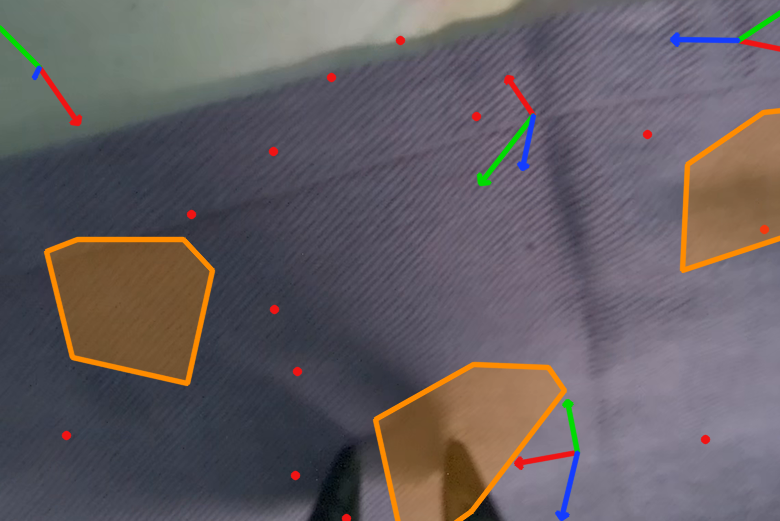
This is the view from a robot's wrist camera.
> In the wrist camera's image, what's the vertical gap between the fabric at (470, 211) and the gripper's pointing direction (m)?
up by 0.045
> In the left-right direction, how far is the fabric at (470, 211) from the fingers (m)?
right by 0.014
